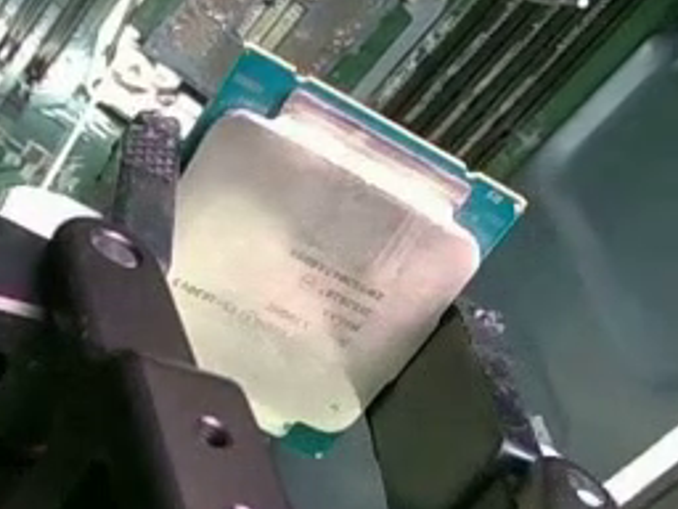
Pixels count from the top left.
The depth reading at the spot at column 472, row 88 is 33 cm.
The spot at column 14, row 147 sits 33 cm from the camera.
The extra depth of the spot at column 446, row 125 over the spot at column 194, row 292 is 19 cm.
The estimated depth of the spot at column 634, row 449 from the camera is 22 cm.
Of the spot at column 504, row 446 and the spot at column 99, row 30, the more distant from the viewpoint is the spot at column 99, row 30.
